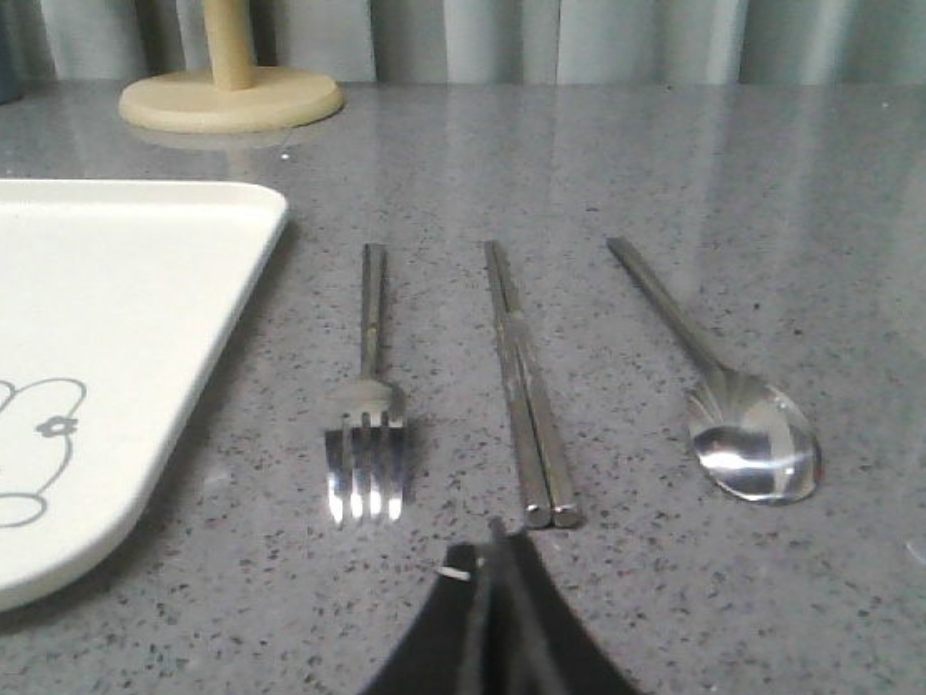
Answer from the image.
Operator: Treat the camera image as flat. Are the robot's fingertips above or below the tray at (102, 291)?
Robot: below
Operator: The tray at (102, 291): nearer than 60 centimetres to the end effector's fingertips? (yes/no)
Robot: yes
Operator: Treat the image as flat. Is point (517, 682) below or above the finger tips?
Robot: below
